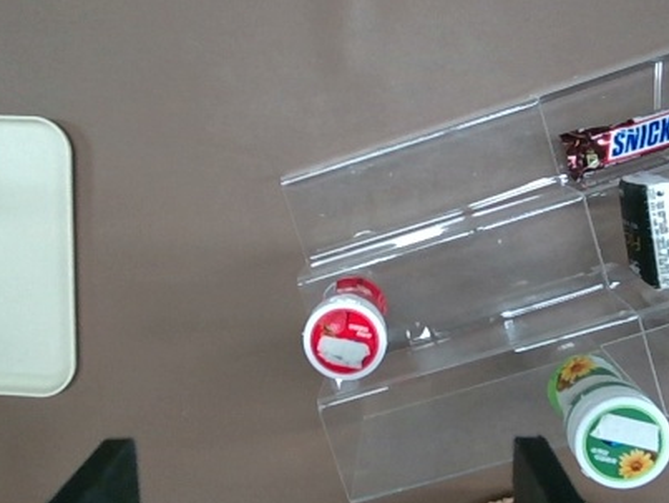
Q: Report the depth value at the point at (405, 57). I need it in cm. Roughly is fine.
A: Around 56 cm
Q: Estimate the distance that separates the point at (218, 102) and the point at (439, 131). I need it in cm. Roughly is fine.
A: Around 20 cm
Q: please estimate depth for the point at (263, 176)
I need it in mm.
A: Around 591 mm
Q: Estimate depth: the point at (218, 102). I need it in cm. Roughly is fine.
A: Around 59 cm
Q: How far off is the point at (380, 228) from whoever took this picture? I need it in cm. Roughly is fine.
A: Around 59 cm
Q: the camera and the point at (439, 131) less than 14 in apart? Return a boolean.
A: False
